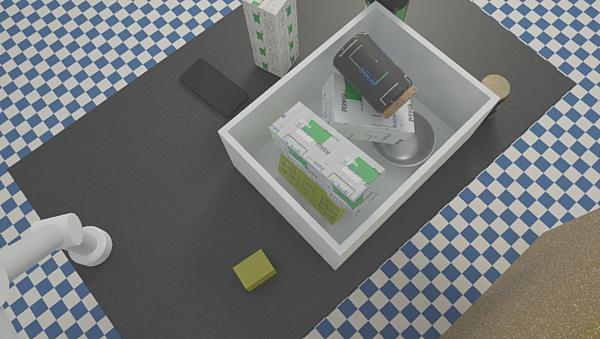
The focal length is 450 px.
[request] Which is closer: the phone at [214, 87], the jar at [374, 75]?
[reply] The jar sits closer.
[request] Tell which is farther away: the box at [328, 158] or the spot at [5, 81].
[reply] Probably the spot at [5, 81].
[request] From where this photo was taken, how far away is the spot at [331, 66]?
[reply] About 91.9 centimetres.
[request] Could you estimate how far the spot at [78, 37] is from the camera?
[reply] The depth is 183.3 centimetres.
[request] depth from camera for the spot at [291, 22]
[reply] About 90.3 centimetres.
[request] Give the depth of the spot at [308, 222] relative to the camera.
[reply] Estimated at 73.0 centimetres.
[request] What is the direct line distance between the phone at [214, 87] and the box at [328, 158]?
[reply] Approximately 40.2 centimetres.
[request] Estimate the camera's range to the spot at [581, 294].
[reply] Approximately 80.9 centimetres.
